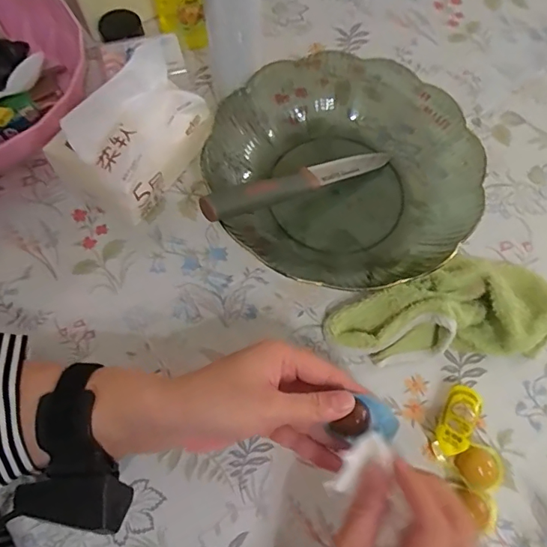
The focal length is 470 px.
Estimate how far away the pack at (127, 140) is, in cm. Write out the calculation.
Endpoints: (47, 161), (174, 35)
Actual span ≈ 15.7 cm
Span in the image = √((174 − 47)² + (161 − 35)²) = 179 px
Depth = focal length × actual span / span in the image = 470 × 15.7 / 179 = 41.2 cm
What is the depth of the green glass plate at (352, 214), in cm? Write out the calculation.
Endpoints: (201, 169), (486, 169)
Actual span ≈ 26.4 cm
Span in the image = 486 − 201 = 285 px
Depth = focal length × actual span / span in the image = 470 × 26.4 / 285 = 43.5 cm
